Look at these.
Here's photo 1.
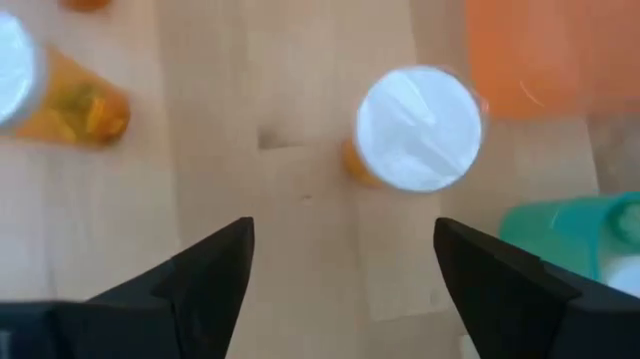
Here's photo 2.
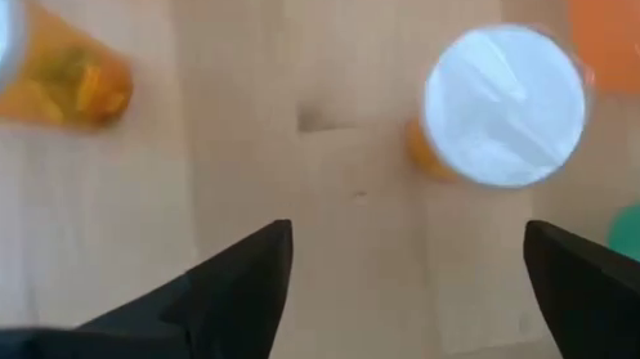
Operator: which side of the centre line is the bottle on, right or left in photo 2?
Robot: left
